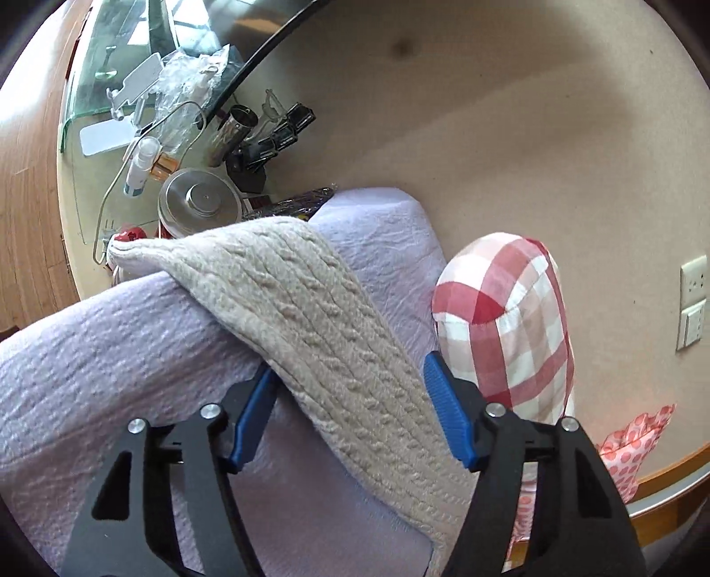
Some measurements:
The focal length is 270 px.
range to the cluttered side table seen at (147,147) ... 24.2 centimeters
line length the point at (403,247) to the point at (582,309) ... 35.9 centimeters
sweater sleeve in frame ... yep
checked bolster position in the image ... (510,320)
